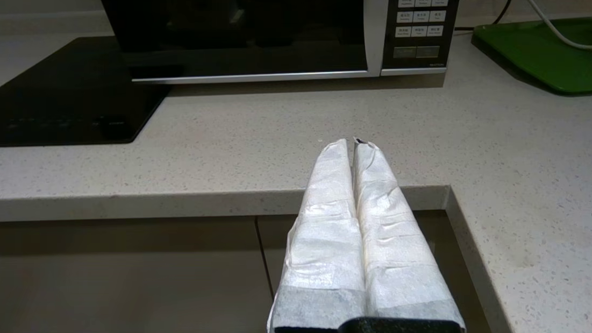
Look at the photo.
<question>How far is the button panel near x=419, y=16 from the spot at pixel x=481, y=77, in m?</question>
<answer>0.160 metres</answer>
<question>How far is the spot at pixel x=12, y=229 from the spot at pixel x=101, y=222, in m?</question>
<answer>0.121 metres</answer>
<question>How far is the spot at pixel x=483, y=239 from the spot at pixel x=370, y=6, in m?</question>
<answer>0.322 metres</answer>
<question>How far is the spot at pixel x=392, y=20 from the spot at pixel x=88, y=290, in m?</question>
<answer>0.611 metres</answer>
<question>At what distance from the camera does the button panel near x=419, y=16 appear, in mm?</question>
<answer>463 millimetres</answer>
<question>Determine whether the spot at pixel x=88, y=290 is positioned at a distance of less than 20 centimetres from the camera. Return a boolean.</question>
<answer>False</answer>
